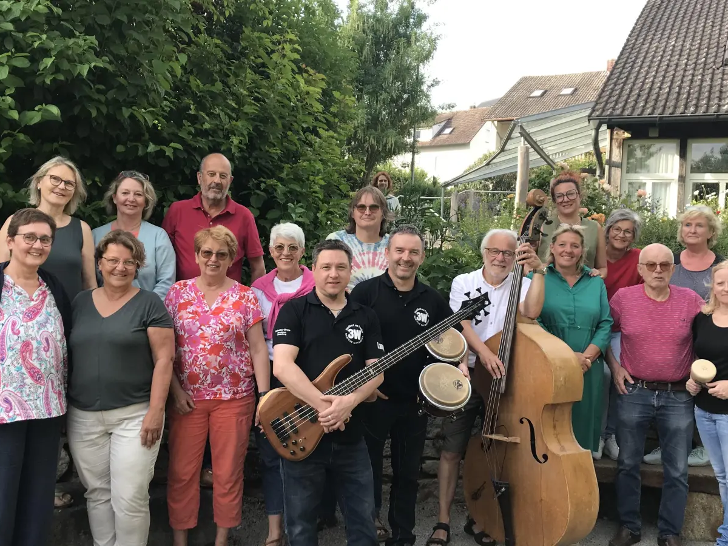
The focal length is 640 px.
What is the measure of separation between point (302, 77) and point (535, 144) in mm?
5383

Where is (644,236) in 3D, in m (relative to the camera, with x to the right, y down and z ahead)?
(3.45, -0.45, 8.00)

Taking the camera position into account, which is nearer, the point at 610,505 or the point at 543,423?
the point at 543,423

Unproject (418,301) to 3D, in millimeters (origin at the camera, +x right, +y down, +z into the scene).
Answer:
(286, 147, 3353)

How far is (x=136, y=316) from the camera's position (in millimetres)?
3005

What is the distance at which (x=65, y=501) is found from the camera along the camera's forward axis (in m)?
3.64

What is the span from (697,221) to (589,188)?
383 centimetres

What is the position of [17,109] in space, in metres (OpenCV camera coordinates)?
(-2.02, -0.96, 3.66)

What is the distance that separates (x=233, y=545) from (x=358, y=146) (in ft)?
64.5

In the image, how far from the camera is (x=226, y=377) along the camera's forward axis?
328cm

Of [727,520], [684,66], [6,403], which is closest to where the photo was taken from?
[6,403]

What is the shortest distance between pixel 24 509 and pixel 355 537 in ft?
5.09

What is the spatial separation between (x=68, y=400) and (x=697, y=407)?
131 inches

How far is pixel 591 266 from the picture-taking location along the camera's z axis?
4272mm

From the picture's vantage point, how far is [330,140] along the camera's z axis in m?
5.90

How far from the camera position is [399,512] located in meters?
3.55

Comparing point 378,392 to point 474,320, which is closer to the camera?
point 378,392

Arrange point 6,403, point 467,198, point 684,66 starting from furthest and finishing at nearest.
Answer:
point 467,198
point 684,66
point 6,403

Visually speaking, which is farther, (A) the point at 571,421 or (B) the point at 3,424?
(A) the point at 571,421

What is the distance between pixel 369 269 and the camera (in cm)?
386

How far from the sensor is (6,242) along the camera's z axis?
2998mm

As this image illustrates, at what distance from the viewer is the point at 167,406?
335cm

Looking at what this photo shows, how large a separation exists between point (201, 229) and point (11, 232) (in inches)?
39.0
